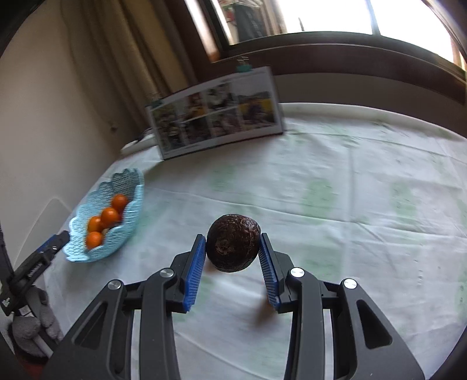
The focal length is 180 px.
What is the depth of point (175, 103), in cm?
34.3
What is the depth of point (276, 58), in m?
0.52
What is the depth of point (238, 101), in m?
0.32
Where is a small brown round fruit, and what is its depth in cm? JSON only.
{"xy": [232, 242], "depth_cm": 10.6}
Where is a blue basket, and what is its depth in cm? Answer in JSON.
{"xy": [128, 182], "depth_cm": 32.6}
